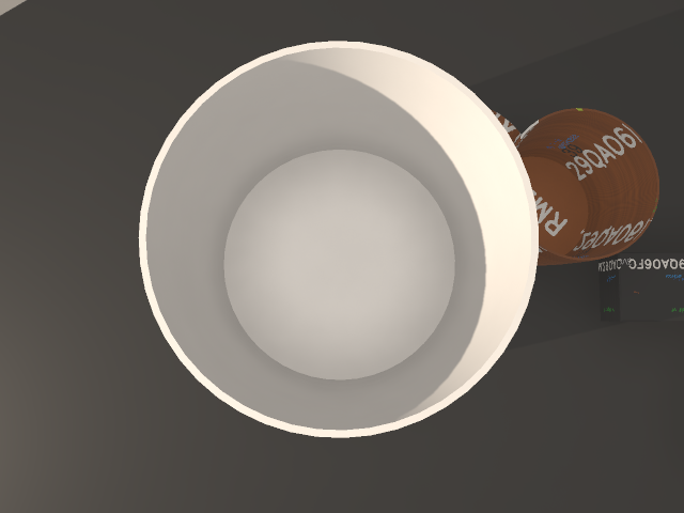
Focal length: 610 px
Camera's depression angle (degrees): 84°
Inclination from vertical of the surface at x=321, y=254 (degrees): 90°
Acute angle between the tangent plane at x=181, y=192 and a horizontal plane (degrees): 89°
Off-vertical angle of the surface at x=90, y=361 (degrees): 90°
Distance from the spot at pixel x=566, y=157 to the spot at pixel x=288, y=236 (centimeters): 17 centimeters
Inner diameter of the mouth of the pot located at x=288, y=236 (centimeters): 15 centimeters
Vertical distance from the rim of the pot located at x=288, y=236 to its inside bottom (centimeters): 13 centimeters
